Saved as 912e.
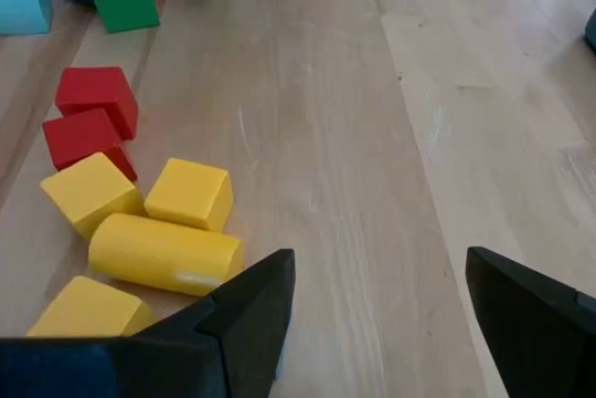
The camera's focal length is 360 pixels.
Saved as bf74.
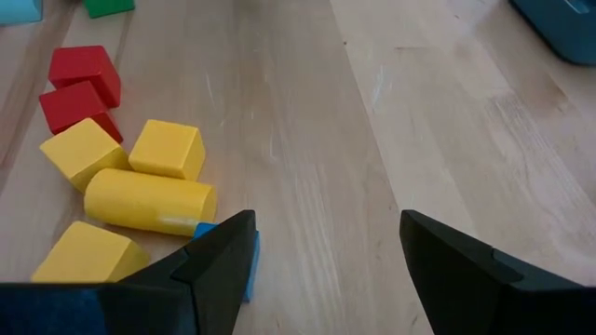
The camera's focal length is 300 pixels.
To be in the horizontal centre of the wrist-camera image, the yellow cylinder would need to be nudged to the right.
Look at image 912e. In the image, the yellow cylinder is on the left.
